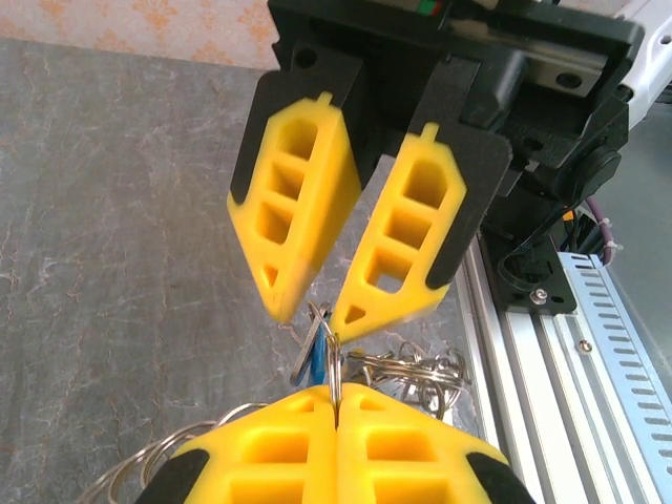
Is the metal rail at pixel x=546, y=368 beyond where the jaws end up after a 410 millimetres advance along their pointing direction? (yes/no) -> No
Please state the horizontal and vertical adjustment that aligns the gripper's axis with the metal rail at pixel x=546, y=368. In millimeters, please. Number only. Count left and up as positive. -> [-163, -146]
